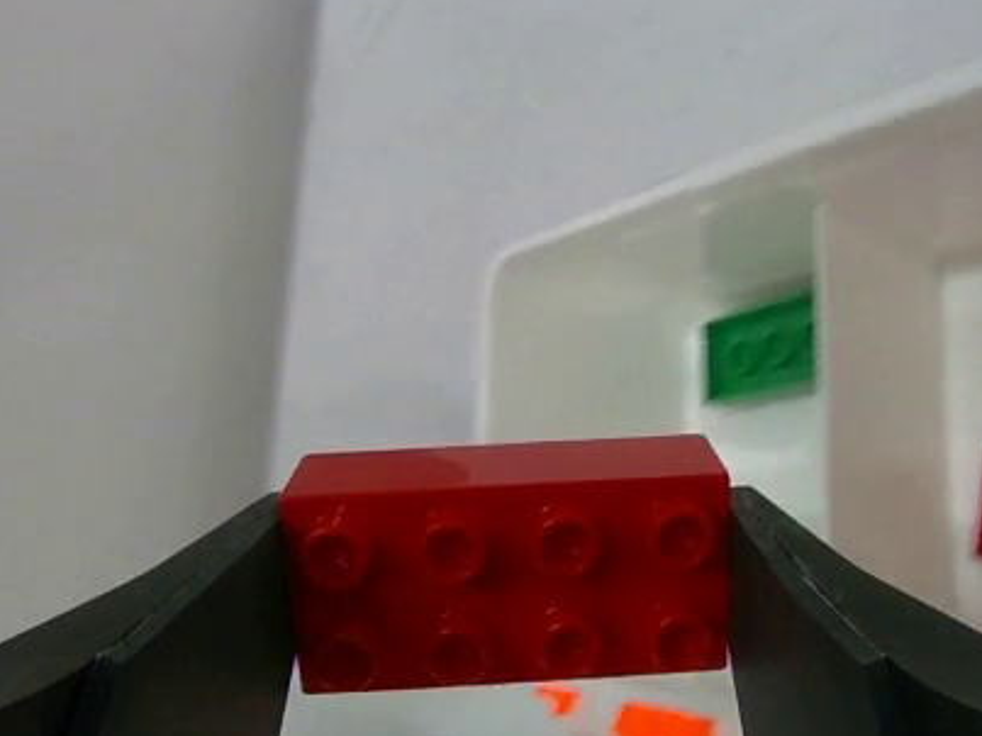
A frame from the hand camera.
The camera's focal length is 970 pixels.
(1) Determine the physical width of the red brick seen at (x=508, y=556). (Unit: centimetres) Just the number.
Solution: 3.4
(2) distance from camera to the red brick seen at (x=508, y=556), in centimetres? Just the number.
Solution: 13.2
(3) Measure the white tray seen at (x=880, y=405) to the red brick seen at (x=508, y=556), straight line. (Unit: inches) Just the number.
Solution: 6.5
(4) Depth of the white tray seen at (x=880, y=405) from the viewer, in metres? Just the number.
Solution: 0.263
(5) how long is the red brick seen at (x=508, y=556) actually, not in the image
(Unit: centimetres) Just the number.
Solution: 6.0
